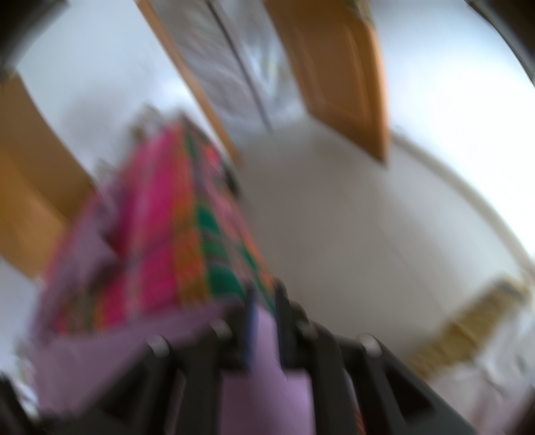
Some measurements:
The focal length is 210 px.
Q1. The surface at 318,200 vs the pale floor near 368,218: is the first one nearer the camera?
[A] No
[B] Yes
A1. [A] No

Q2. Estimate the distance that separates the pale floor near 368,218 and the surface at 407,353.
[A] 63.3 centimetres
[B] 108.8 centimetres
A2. [A] 63.3 centimetres

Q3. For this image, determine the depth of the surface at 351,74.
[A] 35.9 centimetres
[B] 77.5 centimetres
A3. [B] 77.5 centimetres

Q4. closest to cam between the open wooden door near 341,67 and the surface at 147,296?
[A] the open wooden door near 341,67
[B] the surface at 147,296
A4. [B] the surface at 147,296

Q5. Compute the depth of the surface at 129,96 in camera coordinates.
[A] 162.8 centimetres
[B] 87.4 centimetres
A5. [B] 87.4 centimetres

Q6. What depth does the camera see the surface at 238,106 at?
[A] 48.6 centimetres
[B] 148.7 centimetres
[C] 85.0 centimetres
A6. [B] 148.7 centimetres

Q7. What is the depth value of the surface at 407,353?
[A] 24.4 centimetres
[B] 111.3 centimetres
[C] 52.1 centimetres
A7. [C] 52.1 centimetres

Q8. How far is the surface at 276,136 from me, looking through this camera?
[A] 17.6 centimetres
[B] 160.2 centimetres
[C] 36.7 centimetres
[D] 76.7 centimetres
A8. [B] 160.2 centimetres

